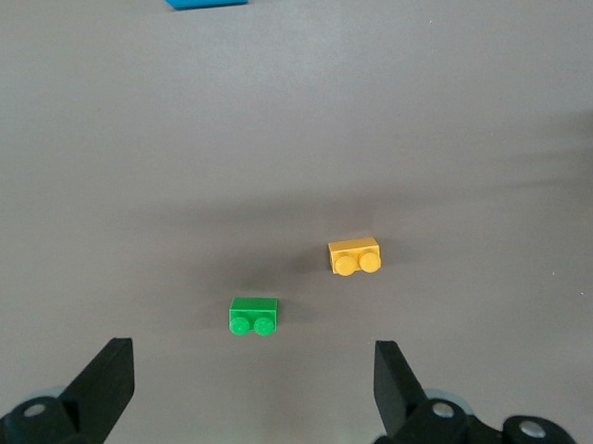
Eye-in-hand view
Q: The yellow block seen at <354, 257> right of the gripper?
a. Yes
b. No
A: a. Yes
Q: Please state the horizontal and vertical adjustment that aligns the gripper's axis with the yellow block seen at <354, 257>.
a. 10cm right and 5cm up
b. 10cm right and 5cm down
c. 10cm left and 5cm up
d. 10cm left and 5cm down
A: b. 10cm right and 5cm down
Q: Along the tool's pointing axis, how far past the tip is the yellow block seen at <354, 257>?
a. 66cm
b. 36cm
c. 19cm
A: b. 36cm
